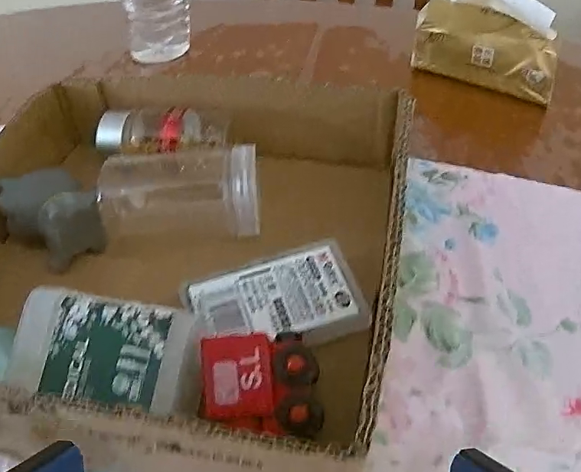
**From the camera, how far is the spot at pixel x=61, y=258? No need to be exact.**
31 centimeters.

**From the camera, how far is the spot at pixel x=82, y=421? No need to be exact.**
19 centimeters.

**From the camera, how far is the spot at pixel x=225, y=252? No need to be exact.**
33 centimeters.

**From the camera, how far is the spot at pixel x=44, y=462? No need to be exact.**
10 centimeters.

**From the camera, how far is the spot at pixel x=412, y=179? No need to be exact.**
40 centimeters.

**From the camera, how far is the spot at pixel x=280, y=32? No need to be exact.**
58 centimeters.

